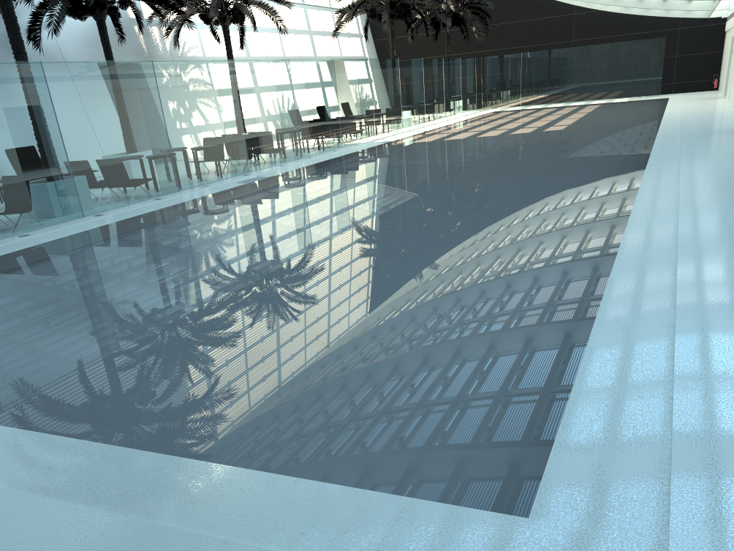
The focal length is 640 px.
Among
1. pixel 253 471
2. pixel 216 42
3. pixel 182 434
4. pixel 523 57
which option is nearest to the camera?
pixel 253 471

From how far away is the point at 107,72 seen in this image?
13.2 meters

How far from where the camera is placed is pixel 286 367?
15.1 feet

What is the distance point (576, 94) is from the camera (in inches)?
1425

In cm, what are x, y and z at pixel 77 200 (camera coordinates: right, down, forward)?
(-542, -137, 1242)

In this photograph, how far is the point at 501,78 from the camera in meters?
37.6

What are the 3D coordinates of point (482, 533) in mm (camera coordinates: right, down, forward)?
(498, 1091, 2585)

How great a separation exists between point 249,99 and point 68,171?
6387mm

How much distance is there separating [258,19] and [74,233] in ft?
71.9

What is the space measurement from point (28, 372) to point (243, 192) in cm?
963

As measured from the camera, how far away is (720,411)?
3339mm

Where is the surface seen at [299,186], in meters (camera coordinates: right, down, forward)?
(-1.46, -1.87, 14.32)

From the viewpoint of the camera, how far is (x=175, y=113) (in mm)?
14965

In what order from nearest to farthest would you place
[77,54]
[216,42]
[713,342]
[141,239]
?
[713,342], [141,239], [77,54], [216,42]

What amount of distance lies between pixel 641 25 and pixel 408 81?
15287 mm

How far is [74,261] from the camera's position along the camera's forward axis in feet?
29.2

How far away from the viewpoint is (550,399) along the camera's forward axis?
3.74m

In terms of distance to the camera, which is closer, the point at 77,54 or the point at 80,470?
the point at 80,470

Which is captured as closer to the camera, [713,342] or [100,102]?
[713,342]

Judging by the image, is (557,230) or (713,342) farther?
(557,230)

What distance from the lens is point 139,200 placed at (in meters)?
13.9

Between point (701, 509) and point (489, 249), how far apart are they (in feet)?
16.4

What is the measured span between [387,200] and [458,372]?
737 centimetres
